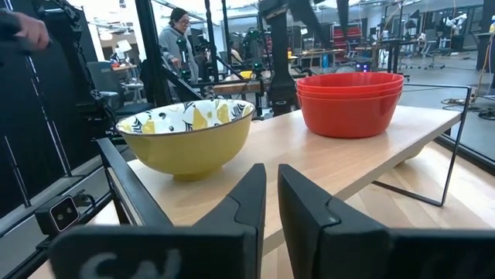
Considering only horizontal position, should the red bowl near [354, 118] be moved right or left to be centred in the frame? left
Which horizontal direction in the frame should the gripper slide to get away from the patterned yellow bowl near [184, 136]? right
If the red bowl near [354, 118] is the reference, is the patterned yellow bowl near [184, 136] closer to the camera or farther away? closer
